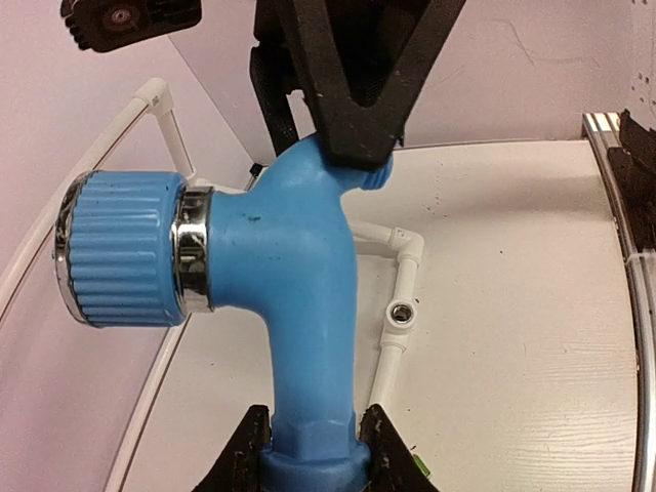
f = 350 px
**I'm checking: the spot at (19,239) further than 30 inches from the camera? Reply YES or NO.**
NO

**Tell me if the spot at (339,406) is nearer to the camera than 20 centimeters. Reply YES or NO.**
YES

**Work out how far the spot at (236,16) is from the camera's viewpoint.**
54.3 centimeters

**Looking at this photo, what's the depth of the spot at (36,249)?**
26.2 centimeters

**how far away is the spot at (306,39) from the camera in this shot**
8.0 centimeters

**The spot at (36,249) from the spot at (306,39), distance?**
33.2 centimeters

